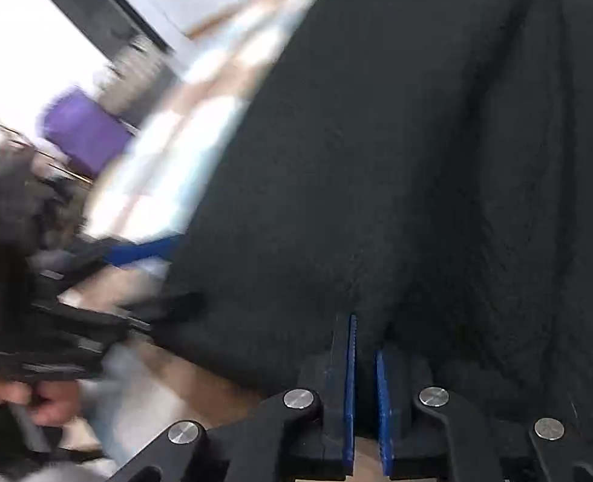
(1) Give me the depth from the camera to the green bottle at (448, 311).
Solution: not visible
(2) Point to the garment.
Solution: (465, 120)
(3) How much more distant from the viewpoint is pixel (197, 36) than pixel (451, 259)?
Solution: 2644 mm
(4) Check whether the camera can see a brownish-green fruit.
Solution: no
